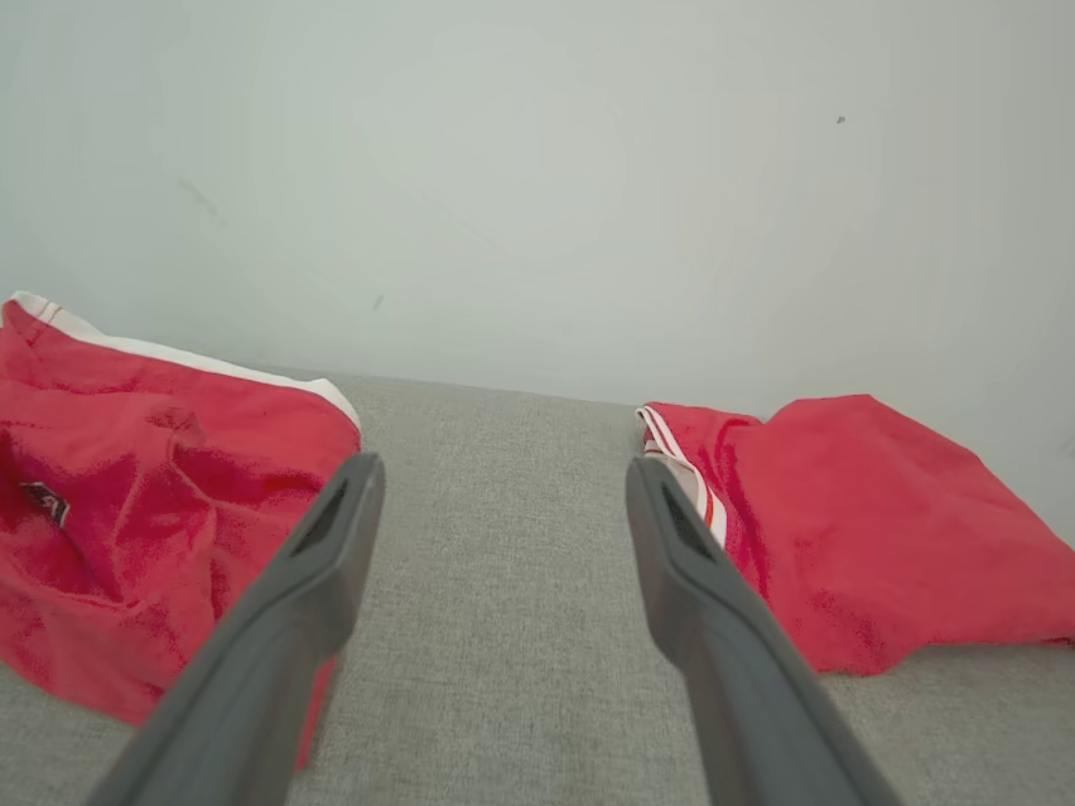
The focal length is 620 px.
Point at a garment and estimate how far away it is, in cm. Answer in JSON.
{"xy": [112, 463], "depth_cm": 17.9}
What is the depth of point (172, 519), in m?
0.187
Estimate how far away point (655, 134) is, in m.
0.510
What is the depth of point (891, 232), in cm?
53.4
